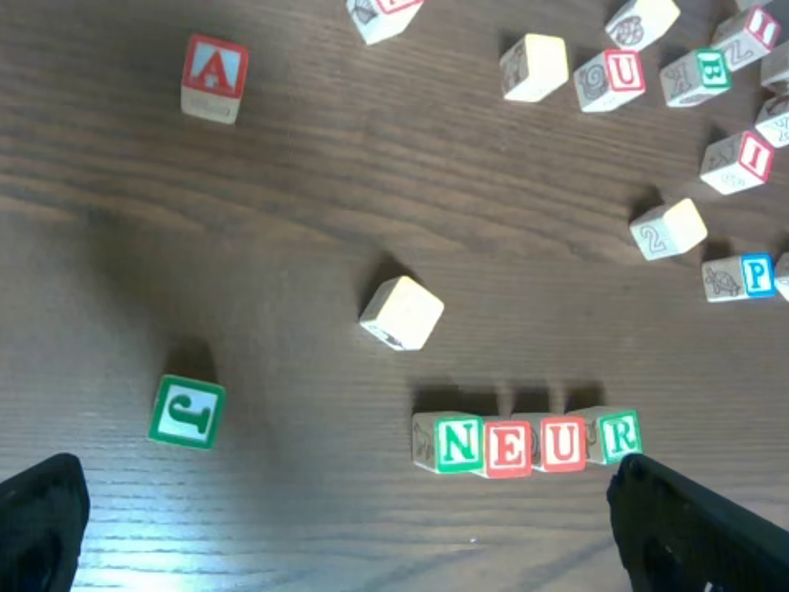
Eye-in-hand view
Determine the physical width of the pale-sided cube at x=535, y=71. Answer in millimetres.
41
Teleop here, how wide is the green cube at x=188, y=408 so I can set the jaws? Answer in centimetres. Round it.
3
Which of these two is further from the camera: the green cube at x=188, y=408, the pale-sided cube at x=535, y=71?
pale-sided cube
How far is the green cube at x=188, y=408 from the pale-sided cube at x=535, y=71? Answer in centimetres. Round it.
29
